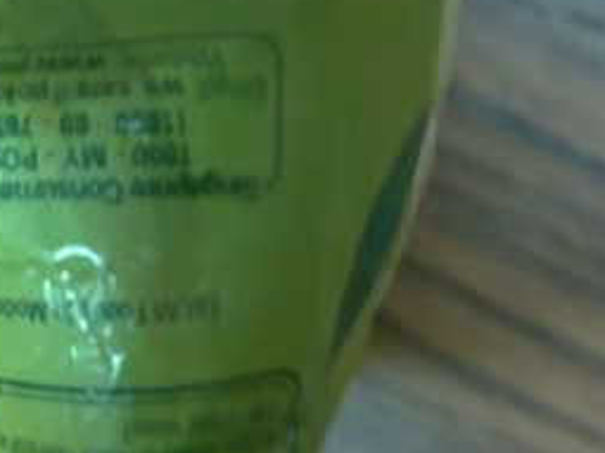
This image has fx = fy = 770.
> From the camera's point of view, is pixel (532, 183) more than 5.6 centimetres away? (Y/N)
Y.
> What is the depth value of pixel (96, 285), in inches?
2.4 inches.
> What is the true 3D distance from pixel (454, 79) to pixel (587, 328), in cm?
3.8 centimetres.
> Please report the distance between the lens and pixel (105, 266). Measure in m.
0.060 metres.
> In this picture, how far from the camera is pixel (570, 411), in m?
0.113 metres.
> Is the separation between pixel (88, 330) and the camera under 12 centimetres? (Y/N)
Y.
